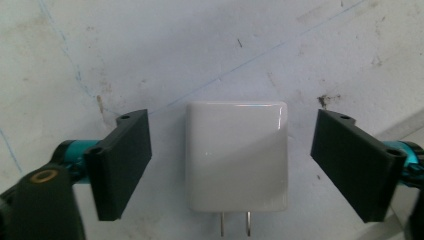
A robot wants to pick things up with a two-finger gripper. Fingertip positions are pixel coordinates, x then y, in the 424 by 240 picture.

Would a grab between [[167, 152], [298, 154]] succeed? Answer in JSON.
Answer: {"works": true}

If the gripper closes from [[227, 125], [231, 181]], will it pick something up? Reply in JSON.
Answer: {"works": false, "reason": "too_narrow"}

